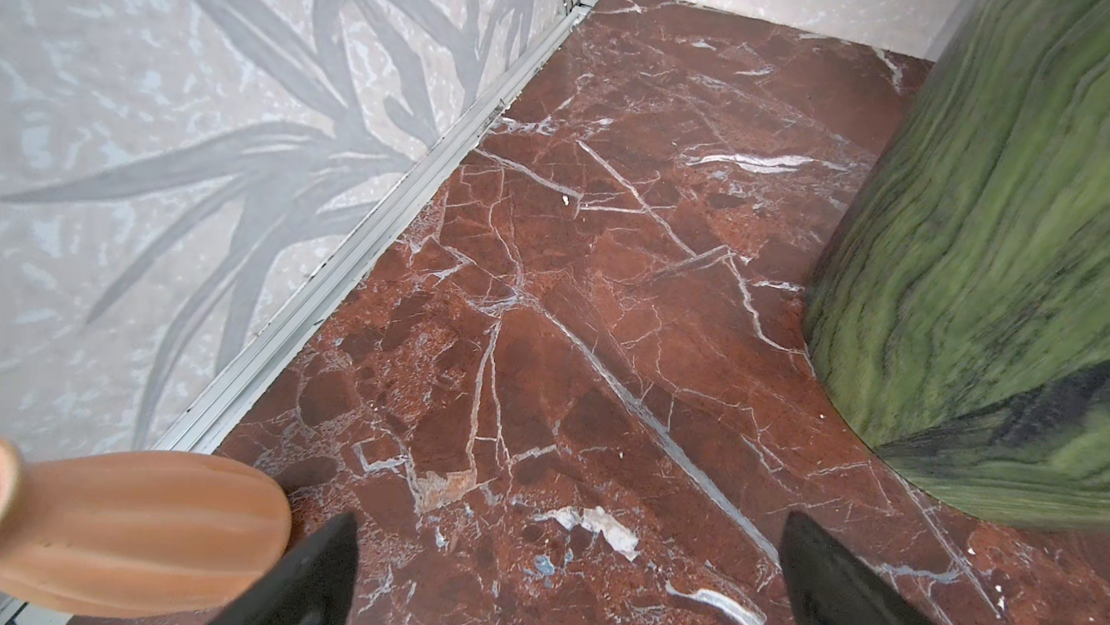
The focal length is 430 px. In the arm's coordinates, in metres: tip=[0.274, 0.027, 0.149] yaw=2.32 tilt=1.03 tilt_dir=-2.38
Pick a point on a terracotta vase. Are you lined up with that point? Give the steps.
Terracotta vase: pixel (118, 533)
Going straight down, the gripper lands at: (570, 567)
Offset right in the picture ≈ -0.155 m
Offset up in the picture ≈ 0.009 m
Picture right, in the arm's axes = (cos(yaw), sin(yaw)) = (cos(2.32), sin(2.32)) = (-0.681, 0.732)
Picture up, in the arm's axes = (-sin(yaw), cos(yaw)) = (-0.732, -0.681)
Move = offset right × picture right + offset up × picture up = -0.155 × (-0.681, 0.732) + 0.009 × (-0.732, -0.681) = (0.099, -0.120) m
New position = tip + move = (0.274, 0.027) + (0.099, -0.120) = (0.373, -0.093) m
Length of the move = √(0.099² + (-0.120)²) = 0.156 m
Lined up (within 0.02 m)? 0.156 ≥ 0.02, so no
